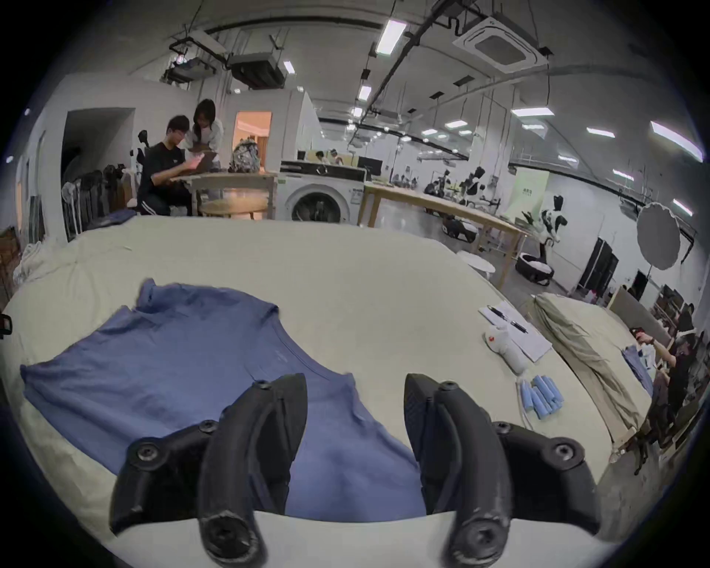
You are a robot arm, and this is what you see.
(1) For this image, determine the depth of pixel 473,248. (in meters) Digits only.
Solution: 3.6
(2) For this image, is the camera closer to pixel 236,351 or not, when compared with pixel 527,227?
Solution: yes
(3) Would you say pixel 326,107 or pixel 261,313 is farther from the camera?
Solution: pixel 326,107
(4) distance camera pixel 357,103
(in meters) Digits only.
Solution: 6.1
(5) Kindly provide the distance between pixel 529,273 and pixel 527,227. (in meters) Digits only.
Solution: 1.2
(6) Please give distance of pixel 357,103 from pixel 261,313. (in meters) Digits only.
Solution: 9.1
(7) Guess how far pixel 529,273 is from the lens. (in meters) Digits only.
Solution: 2.7
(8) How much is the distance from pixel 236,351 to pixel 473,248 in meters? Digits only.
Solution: 4.2
